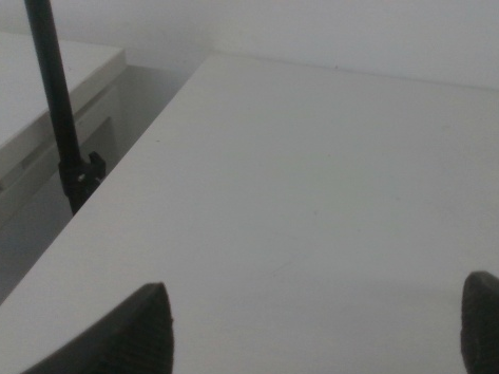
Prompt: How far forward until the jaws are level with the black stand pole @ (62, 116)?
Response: about 31.9 centimeters

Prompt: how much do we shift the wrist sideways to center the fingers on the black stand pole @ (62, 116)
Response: left by 21.6 centimeters

